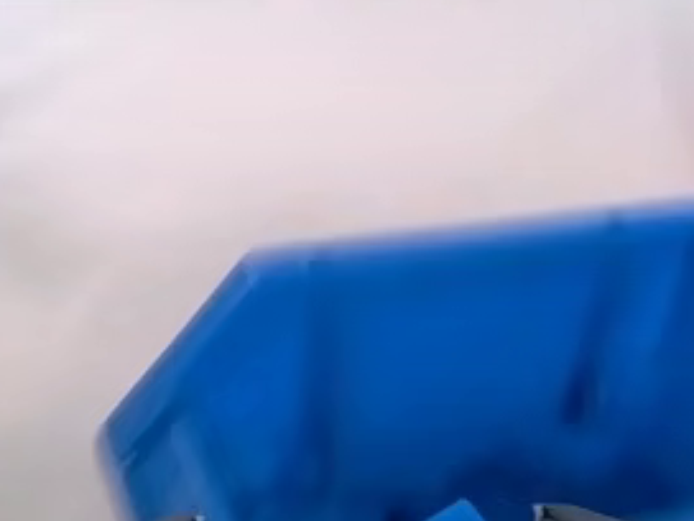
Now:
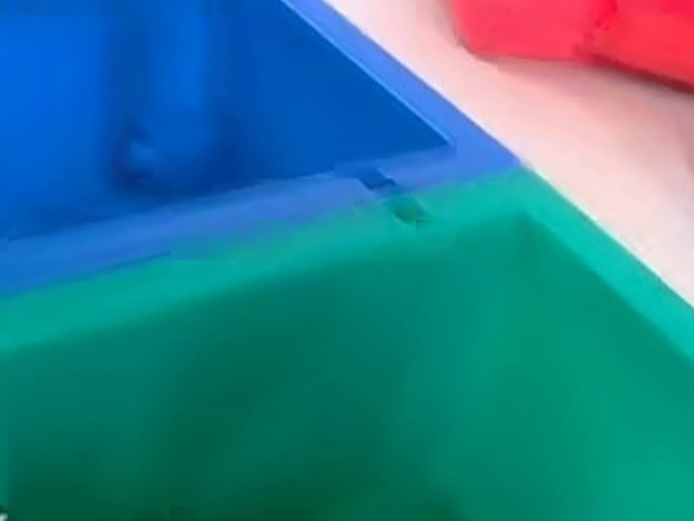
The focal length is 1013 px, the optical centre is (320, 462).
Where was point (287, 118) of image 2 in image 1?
out of view
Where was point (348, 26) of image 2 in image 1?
out of view
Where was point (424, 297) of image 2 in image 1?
out of view
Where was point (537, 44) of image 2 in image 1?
out of view
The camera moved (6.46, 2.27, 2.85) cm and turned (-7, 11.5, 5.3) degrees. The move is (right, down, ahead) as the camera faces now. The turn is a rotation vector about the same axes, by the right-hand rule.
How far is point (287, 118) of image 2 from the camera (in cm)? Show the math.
Same point in image 1: out of view, so can't triangulate
Estimated depth ≈ 24.7 cm
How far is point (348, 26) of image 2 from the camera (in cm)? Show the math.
Same point in image 1: out of view, so can't triangulate
Estimated depth ≈ 23.5 cm
